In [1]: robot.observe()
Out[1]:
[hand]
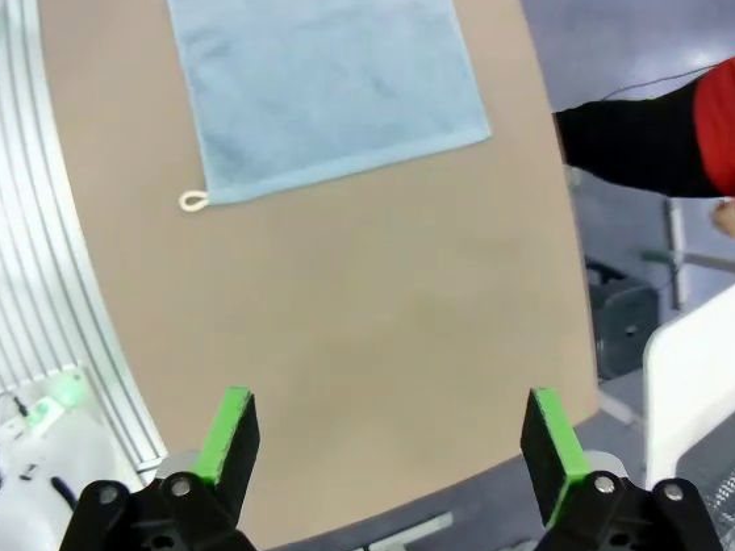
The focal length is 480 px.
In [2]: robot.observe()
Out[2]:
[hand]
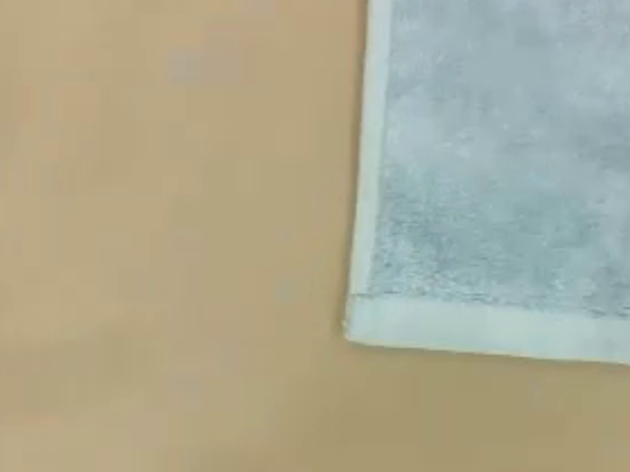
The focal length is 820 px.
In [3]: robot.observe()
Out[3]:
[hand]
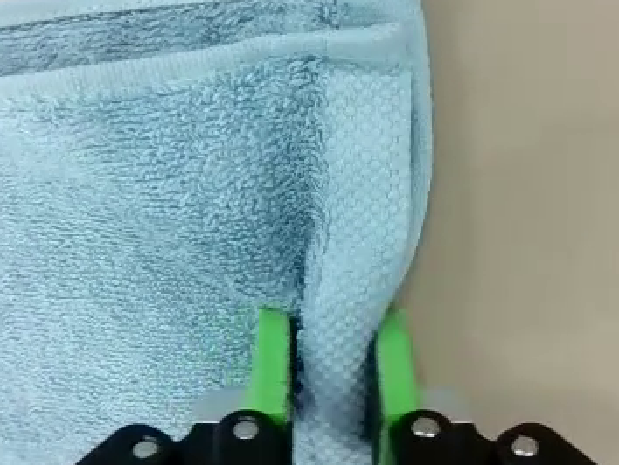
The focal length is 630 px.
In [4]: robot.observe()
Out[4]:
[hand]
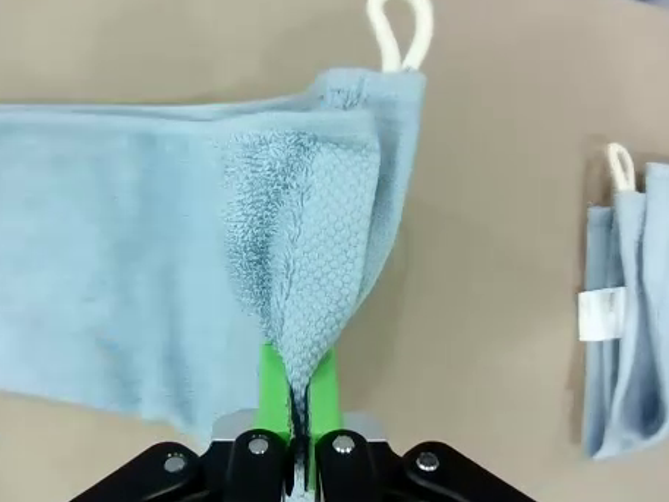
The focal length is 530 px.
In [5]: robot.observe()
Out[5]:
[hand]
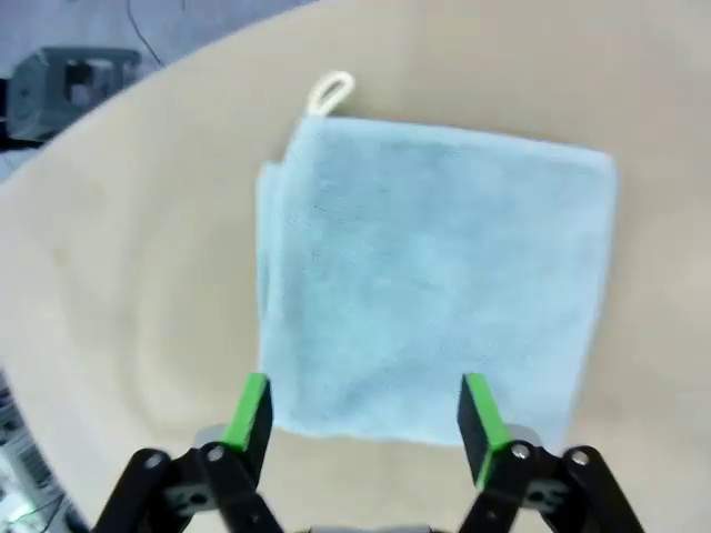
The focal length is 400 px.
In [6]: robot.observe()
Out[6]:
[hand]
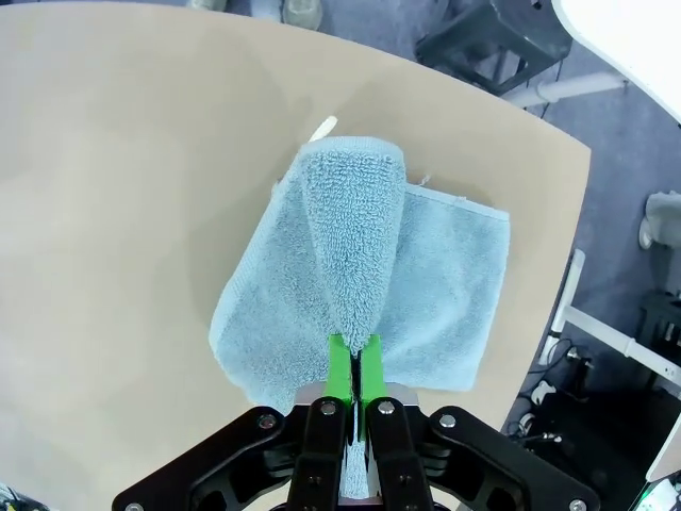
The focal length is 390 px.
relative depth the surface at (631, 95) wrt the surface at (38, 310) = 100 centimetres
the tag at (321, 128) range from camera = 30 centimetres
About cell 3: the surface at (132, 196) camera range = 15 centimetres
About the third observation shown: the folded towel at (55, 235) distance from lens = 15 centimetres
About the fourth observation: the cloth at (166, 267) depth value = 27 centimetres
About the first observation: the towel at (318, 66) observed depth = 50 centimetres
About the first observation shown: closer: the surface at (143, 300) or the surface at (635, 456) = the surface at (143, 300)
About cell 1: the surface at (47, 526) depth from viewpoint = 39 centimetres
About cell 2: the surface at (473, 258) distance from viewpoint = 29 centimetres
